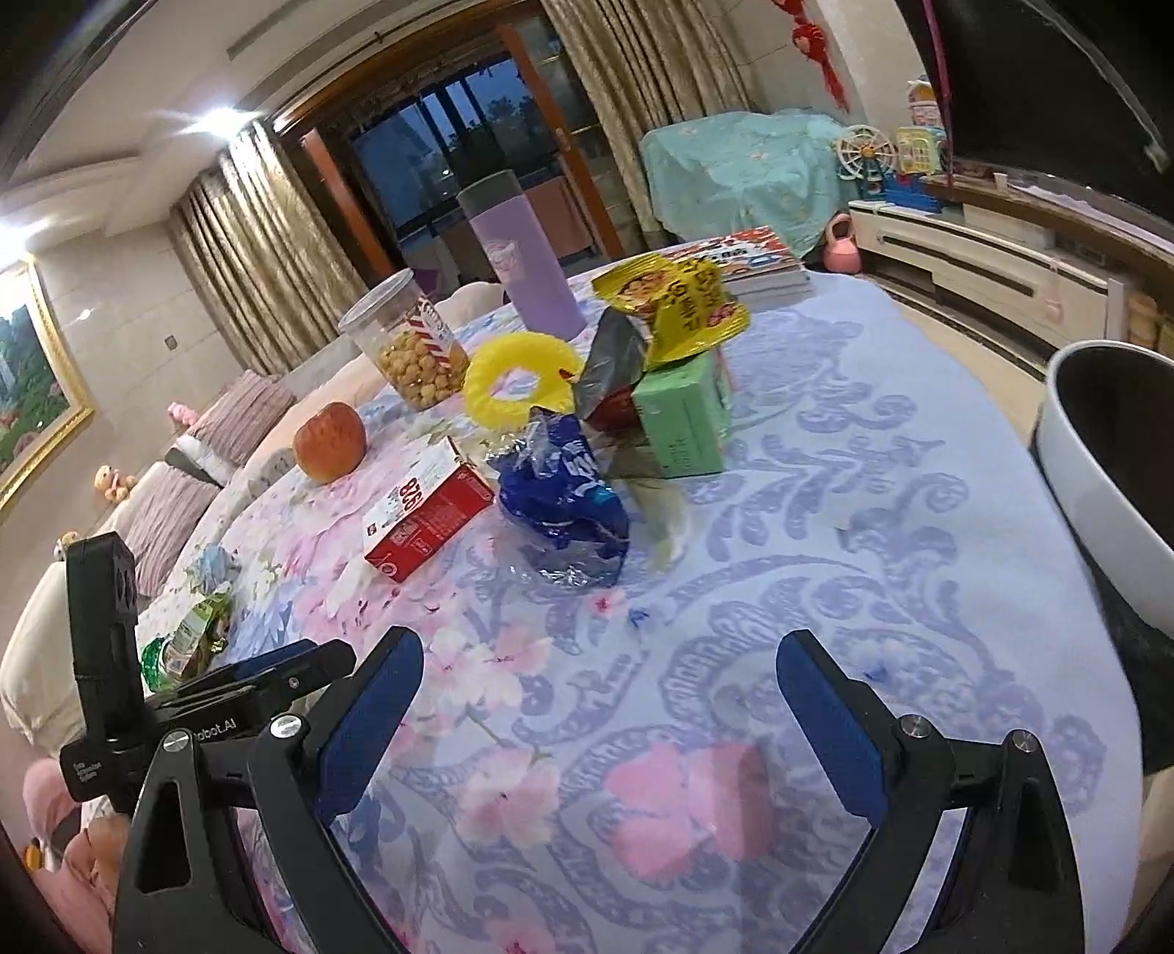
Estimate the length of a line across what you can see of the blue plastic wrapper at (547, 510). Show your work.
Actual size ≈ 3.9 cm
Edge pixels: (517, 527), (603, 480)
Size in the image = √((603 - 517)² + (527 - 480)²) = 98 px
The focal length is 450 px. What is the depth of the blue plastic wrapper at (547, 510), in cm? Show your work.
Distance from the camera = focal length · actual size / size in the image = 450 · 3.9 / 98 = 17.9 cm
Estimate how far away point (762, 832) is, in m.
0.097
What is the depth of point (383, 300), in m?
0.395
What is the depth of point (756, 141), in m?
1.394
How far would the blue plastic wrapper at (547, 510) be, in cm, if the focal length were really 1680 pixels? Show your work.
Distance from the camera = focal length · actual size / size in the image = 1680 · 3.9 / 98 = 66.9 cm
